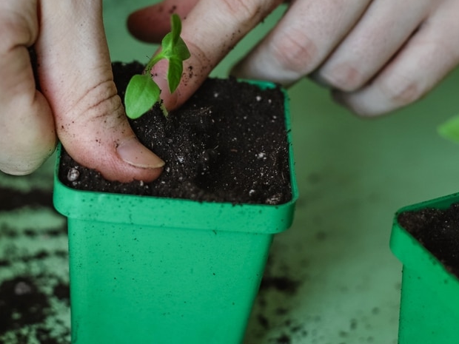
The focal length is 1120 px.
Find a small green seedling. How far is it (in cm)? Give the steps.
Pixel: (144, 81)
Edge pixels: (130, 117), (181, 21)
Size in the image = √((181 - 130)² + (117 - 21)²) = 109 px
Actual size ≈ 3.8 cm
Depth = focal length × actual size / size in the image = 1120 × 3.8 / 109 = 39.0 cm
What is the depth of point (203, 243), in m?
0.382
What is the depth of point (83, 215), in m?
0.374
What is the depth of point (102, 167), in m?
0.390
